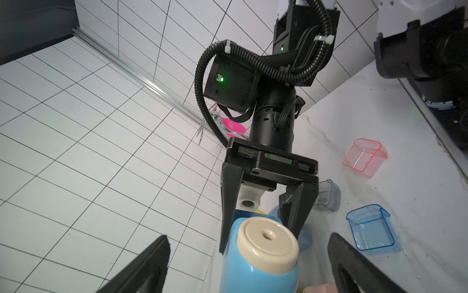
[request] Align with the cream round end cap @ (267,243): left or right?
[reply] right
